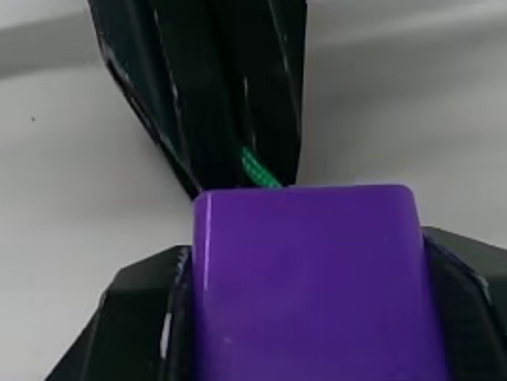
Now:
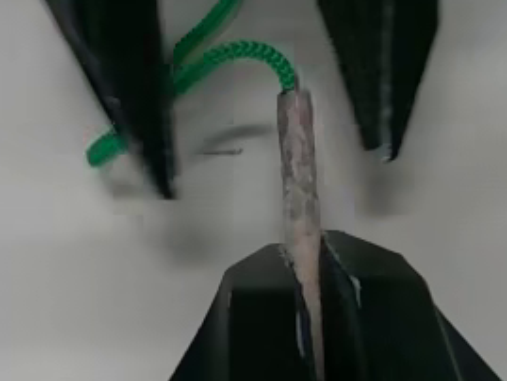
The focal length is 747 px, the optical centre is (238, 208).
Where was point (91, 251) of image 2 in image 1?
hidden
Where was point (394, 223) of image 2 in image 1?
hidden
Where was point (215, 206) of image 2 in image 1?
hidden
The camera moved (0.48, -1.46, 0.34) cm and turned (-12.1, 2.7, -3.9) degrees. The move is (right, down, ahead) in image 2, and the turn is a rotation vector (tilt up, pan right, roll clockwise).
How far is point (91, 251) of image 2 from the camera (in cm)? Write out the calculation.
Same point in image 1: hidden, so can't triangulate
Depth ≈ 11.3 cm
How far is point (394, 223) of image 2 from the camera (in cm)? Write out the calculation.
Same point in image 1: hidden, so can't triangulate
Depth ≈ 11.3 cm
